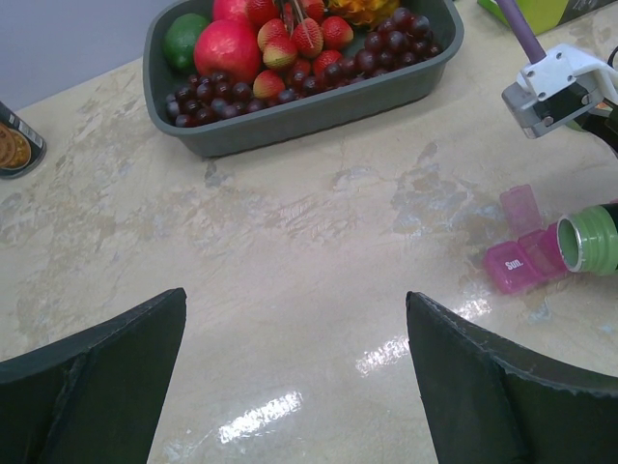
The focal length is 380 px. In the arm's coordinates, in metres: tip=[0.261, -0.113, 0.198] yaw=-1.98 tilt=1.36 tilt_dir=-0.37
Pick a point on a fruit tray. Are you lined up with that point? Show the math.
Fruit tray: at (349, 103)
Where the gripper would land if lowered straight down: (343, 376)
Error right in the image ≈ 0.022 m
Error up in the image ≈ 0.263 m
Image right, in the arm's axes = (cos(yaw), sin(yaw)) = (cos(-1.98), sin(-1.98)) = (-0.398, -0.917)
Image up, in the arm's axes = (-sin(yaw), cos(yaw)) = (0.917, -0.398)
Move = error right × image right + error up × image up = 0.022 × (-0.398, -0.917) + 0.263 × (0.917, -0.398) = (0.232, -0.125) m
Goal = tip + move = (0.261, -0.113) + (0.232, -0.125) = (0.493, -0.238) m
Length of the move = √(0.232² + (-0.125)²) = 0.264 m
Lined up (within 0.02 m)? 0.264 ≥ 0.02, so no
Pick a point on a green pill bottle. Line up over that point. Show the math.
Green pill bottle: at (586, 232)
Where the gripper would land if lowered straight down: (343, 376)
Error right in the image ≈ 0.177 m
Error up in the image ≈ 0.072 m
Image right, in the arm's axes = (cos(yaw), sin(yaw)) = (cos(-1.98), sin(-1.98)) = (-0.398, -0.917)
Image up, in the arm's axes = (-sin(yaw), cos(yaw)) = (0.917, -0.398)
Move = error right × image right + error up × image up = 0.177 × (-0.398, -0.917) + 0.072 × (0.917, -0.398) = (-0.004, -0.191) m
Goal = tip + move = (0.261, -0.113) + (-0.004, -0.191) = (0.257, -0.304) m
Length of the move = √((-0.004)² + (-0.191)²) = 0.191 m
Already lined up (within 0.02 m)? 0.191 ≥ 0.02, so no
